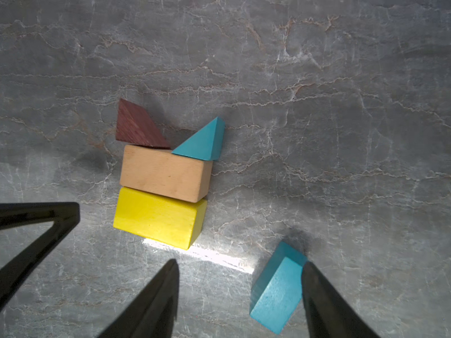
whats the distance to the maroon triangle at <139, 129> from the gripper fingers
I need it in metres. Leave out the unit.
0.114
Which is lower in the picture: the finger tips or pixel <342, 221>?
The finger tips
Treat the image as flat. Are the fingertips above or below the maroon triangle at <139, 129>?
Below
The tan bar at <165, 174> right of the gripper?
No
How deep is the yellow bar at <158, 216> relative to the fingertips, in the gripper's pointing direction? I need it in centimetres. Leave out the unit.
4.5
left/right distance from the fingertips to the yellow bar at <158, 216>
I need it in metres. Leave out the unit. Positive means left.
+0.059
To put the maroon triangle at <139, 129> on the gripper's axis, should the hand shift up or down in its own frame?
up
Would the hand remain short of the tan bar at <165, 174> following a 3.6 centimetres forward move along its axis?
Yes
